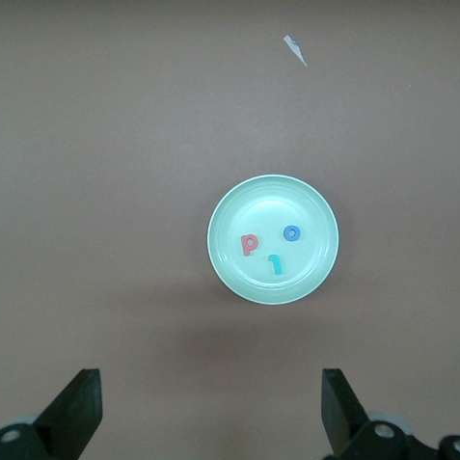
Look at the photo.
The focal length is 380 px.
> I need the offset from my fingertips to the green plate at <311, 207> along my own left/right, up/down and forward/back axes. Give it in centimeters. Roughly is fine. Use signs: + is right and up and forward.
(12, 7, 42)
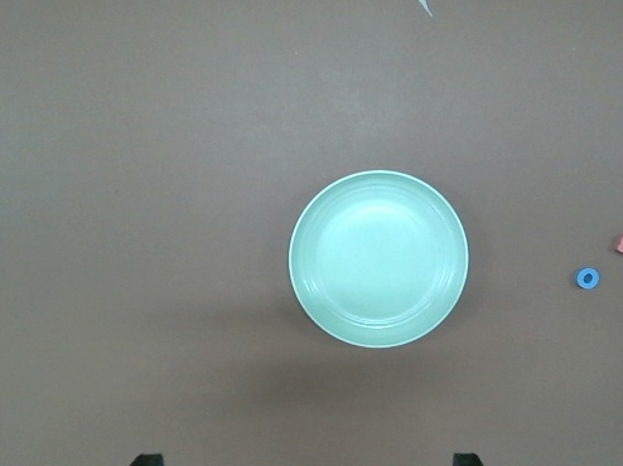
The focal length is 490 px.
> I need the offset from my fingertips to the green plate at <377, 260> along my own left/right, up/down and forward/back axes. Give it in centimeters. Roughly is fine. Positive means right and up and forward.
(5, 5, 40)
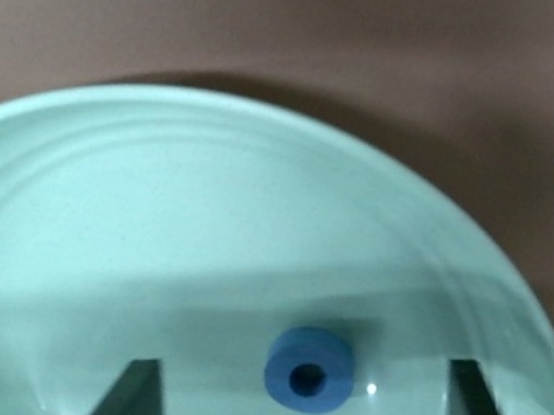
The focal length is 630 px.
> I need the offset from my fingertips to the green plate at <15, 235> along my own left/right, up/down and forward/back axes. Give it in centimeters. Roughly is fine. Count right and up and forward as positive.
(-8, 4, 1)
